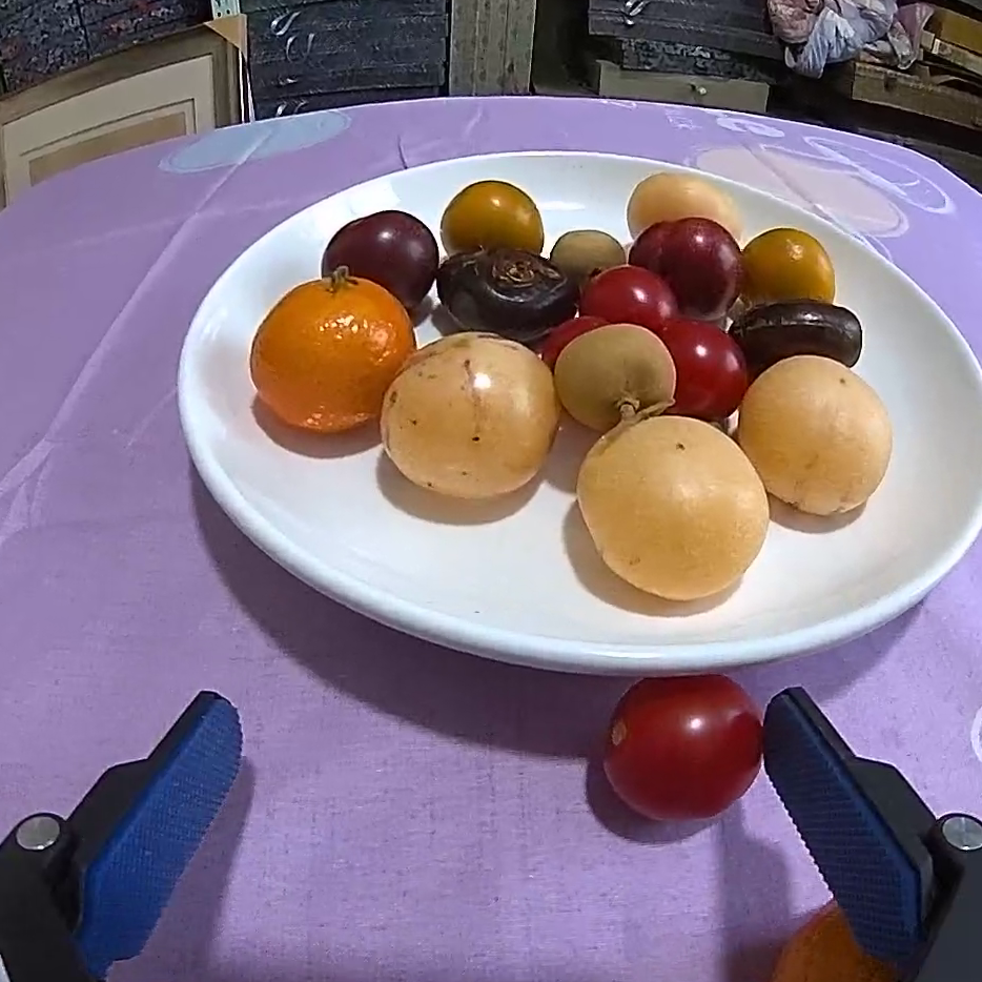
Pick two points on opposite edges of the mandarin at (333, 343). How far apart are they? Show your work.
Physical size ≈ 4.5 cm
Edges: (290, 425), (367, 281)
Size in pixels = √((367 - 290)² + (425 - 281)²) = 163 px
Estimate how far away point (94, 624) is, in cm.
15.1
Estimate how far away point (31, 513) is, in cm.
17.7
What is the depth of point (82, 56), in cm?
90.9
